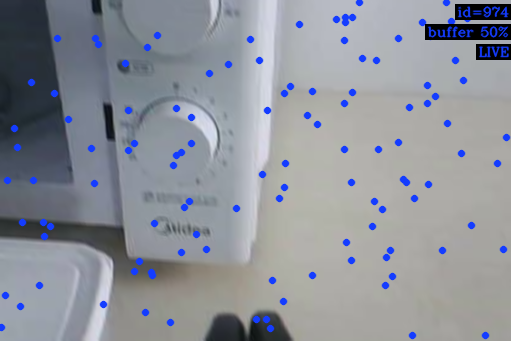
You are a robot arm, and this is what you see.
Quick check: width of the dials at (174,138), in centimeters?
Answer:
4.6
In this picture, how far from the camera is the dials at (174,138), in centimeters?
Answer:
32.5
